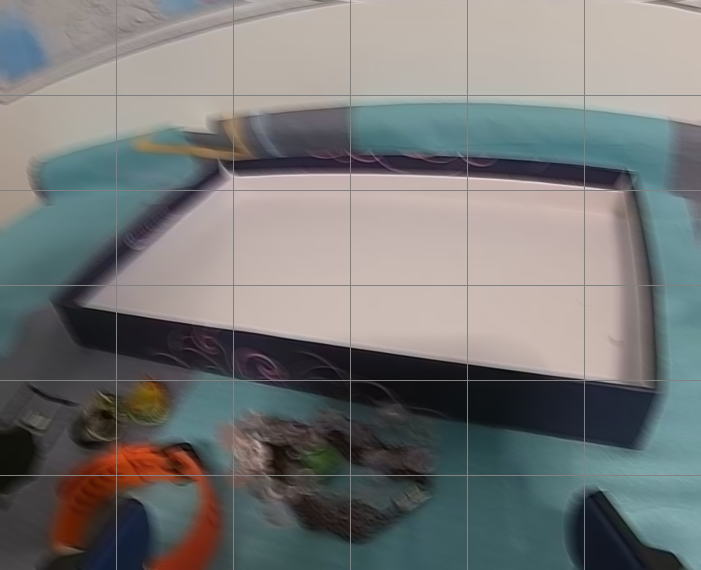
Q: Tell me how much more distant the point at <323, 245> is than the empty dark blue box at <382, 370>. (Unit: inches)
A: 4.8
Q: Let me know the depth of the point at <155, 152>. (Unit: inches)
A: 19.4
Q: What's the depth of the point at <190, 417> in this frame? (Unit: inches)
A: 8.4
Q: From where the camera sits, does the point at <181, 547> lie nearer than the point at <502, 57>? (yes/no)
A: yes
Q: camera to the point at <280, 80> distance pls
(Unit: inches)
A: 17.0
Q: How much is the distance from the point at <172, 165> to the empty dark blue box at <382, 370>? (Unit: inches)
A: 15.5
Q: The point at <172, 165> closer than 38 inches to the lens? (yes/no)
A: yes
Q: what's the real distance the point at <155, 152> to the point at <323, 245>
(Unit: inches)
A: 11.2
